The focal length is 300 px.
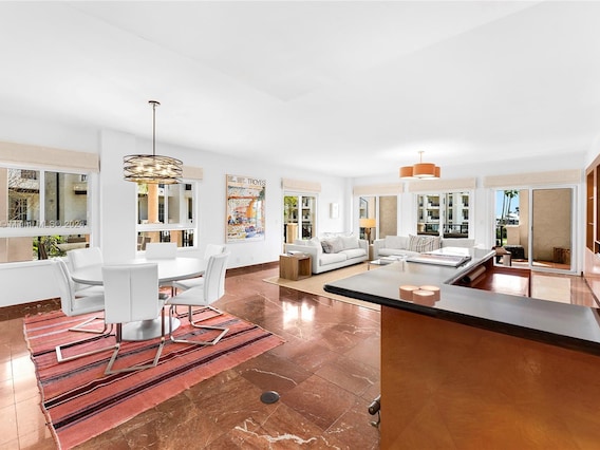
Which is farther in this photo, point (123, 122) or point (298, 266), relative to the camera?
point (298, 266)

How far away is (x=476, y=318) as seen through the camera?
3.39 feet

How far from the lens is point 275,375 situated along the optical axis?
2325 mm

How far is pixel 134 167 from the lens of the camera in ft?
9.79

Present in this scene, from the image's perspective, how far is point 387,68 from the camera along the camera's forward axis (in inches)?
105

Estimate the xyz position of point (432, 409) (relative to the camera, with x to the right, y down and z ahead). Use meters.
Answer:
(0.57, 0.79, 1.29)

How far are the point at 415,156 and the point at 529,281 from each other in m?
4.14

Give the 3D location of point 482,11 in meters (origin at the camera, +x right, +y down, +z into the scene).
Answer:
(1.08, -1.28, 1.82)

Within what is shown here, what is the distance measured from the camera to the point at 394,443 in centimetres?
139

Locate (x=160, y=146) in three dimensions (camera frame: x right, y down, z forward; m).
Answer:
(-2.47, -1.38, 5.08)

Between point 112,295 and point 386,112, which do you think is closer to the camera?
point 112,295

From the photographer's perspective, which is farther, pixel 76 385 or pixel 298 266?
pixel 298 266

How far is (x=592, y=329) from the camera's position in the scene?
0.93 m

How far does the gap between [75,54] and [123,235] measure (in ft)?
9.33

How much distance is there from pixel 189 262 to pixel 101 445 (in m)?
2.03

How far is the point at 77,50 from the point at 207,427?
287cm

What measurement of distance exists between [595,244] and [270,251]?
5.93 m

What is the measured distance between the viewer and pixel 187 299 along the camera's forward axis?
9.18 ft

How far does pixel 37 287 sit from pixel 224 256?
302 cm

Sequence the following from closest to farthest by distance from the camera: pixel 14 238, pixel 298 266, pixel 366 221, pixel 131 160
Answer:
pixel 131 160, pixel 14 238, pixel 298 266, pixel 366 221

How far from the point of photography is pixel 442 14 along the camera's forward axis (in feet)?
6.01

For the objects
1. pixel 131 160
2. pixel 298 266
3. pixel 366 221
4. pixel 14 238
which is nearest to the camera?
pixel 131 160

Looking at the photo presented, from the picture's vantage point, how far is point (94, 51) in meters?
2.24
